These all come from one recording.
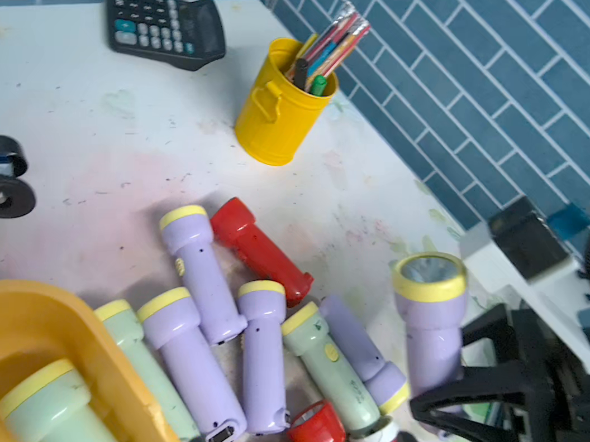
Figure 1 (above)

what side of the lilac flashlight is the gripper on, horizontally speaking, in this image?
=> left
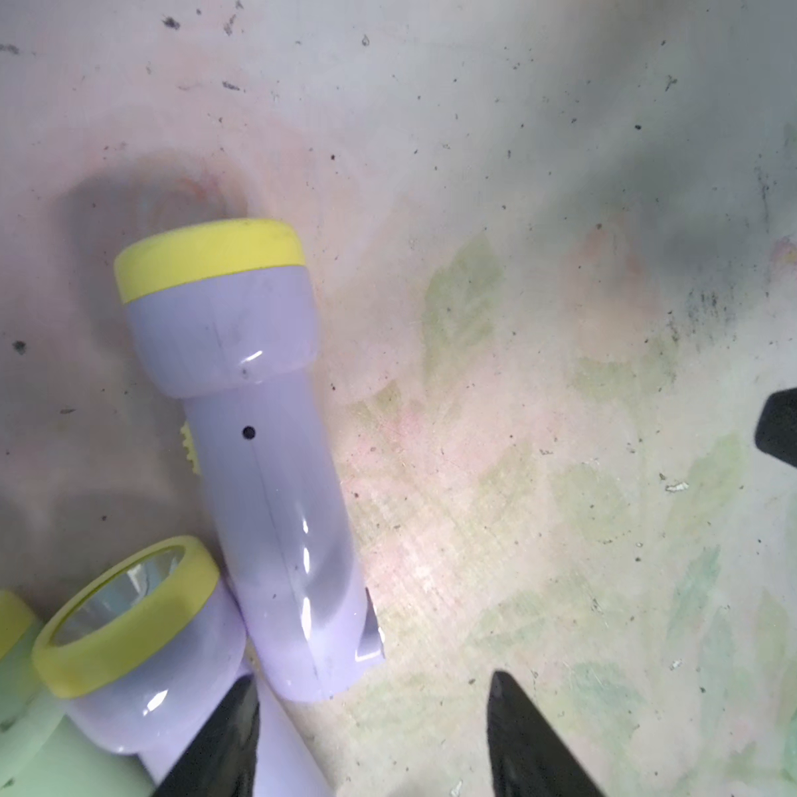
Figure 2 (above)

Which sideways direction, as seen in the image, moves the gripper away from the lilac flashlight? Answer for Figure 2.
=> right
